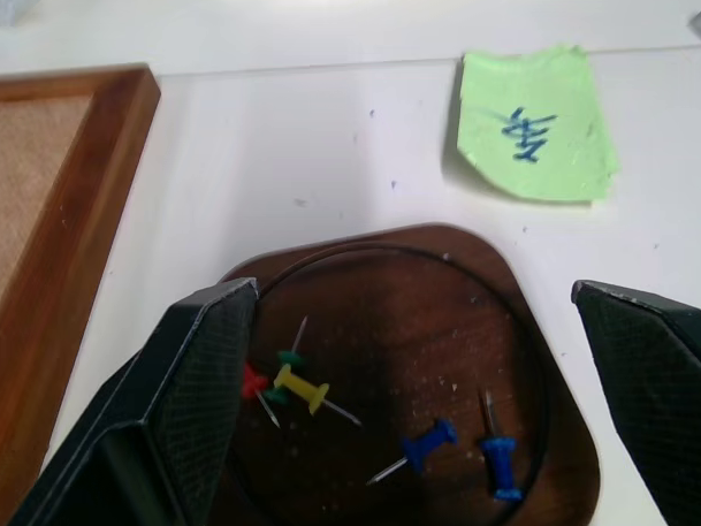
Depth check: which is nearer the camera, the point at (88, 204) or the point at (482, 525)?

the point at (482, 525)

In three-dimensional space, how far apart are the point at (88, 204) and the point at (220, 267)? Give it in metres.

0.061 metres

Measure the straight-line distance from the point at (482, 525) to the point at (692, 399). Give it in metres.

0.073 metres

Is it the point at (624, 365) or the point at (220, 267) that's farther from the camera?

the point at (220, 267)

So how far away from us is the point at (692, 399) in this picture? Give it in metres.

0.067 metres

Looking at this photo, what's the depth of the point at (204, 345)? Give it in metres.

0.072 metres

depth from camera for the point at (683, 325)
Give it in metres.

0.071 metres

